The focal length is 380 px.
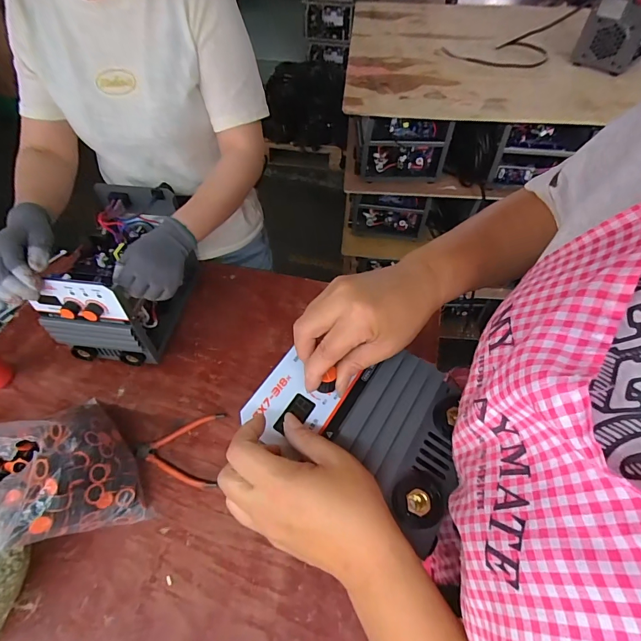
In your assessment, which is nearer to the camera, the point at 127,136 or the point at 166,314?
the point at 127,136

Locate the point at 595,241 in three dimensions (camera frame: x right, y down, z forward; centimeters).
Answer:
(16.6, -4.8, 23.2)

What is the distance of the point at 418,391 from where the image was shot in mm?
360

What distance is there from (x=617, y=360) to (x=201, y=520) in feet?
1.673

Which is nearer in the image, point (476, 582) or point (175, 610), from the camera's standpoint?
point (476, 582)

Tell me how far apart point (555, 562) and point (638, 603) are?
32 mm

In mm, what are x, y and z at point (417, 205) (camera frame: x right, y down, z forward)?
(295, -350, 1166)

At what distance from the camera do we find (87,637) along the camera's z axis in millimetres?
444

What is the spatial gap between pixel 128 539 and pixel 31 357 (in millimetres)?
375

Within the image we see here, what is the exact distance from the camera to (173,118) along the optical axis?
0.587m

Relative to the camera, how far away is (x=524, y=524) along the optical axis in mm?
193

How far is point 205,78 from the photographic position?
57.9 cm

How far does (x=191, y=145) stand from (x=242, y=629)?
682 millimetres

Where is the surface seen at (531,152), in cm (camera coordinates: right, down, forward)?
(55.6, -44.1, 101.1)

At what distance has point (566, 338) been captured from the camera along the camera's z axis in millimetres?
191

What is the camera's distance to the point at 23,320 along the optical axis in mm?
710

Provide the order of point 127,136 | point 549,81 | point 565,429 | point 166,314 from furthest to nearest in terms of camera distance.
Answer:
1. point 549,81
2. point 166,314
3. point 127,136
4. point 565,429

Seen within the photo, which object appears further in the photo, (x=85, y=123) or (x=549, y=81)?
(x=549, y=81)

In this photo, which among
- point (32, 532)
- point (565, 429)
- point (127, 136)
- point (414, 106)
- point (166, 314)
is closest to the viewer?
point (565, 429)

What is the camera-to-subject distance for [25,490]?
17.06 inches

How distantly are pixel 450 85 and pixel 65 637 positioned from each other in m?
1.334

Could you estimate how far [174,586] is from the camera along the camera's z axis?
47.3 centimetres

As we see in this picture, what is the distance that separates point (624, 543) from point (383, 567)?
0.474 feet
